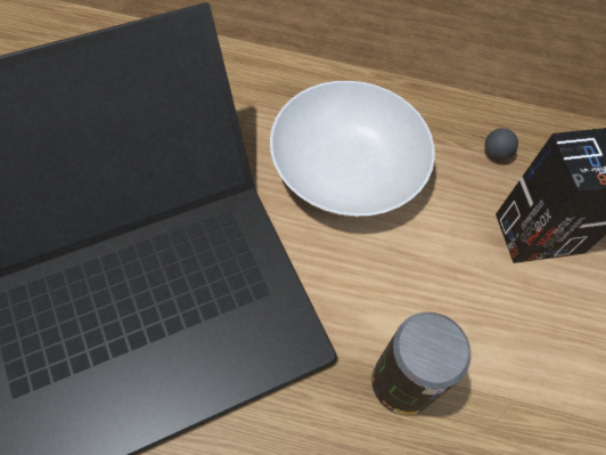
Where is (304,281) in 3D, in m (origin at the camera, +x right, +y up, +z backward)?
(0.002, -0.059, -0.627)

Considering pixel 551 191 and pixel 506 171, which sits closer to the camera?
pixel 551 191

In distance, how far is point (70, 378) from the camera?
1.813 feet

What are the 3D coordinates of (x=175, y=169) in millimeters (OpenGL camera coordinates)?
(-136, 62, -617)

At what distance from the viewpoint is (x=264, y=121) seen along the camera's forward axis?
0.728m

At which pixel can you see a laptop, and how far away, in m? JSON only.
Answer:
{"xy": [112, 253], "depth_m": 0.616}

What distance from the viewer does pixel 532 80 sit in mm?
1817

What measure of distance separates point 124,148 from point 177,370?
228 mm

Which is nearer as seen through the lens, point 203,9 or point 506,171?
point 203,9

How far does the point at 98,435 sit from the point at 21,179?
25.4cm

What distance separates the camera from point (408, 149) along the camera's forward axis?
69.2 cm

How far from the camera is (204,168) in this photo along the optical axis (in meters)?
0.630

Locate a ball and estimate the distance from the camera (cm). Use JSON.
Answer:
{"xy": [501, 144], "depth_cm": 68.8}

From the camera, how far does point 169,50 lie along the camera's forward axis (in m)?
0.558

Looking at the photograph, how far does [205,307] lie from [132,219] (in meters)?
0.128

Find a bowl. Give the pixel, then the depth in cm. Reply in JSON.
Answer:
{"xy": [352, 148], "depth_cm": 71.1}

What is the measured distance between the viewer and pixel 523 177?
1.989 feet

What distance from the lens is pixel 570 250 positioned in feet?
2.110

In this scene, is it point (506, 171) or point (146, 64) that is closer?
point (146, 64)

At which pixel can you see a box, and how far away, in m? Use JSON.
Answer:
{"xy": [578, 192], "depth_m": 0.515}

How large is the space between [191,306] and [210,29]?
0.910 ft
